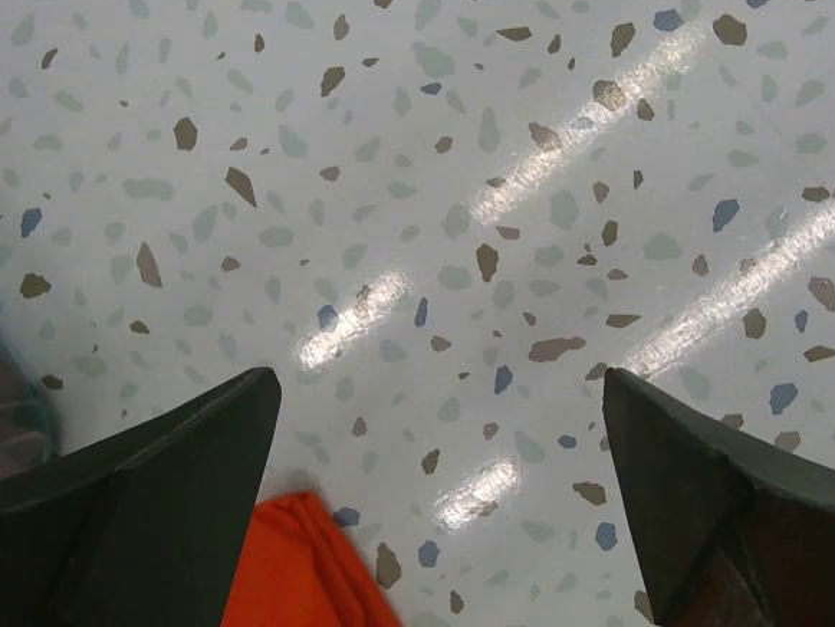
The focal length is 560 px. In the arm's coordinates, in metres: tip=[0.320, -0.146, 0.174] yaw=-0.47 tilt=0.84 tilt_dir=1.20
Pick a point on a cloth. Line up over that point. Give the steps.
Cloth: pixel (302, 575)
Where the gripper would land: (484, 329)
Error right in the image ≈ -0.093 m
Error up in the image ≈ -0.128 m
Image right, in the arm's axes = (cos(yaw), sin(yaw)) = (cos(-0.47), sin(-0.47)) = (0.892, -0.453)
Image up, in the arm's axes = (-sin(yaw), cos(yaw)) = (0.453, 0.892)
Move = error right × image right + error up × image up = -0.093 × (0.892, -0.453) + (-0.128) × (0.453, 0.892) = (-0.141, -0.072) m
Goal = tip + move = (0.320, -0.146) + (-0.141, -0.072) = (0.179, -0.218) m
Length of the move = √((-0.141)² + (-0.072)²) = 0.158 m
Lined up to begin with (within 0.02 m)? 0.158 ≥ 0.02, so no
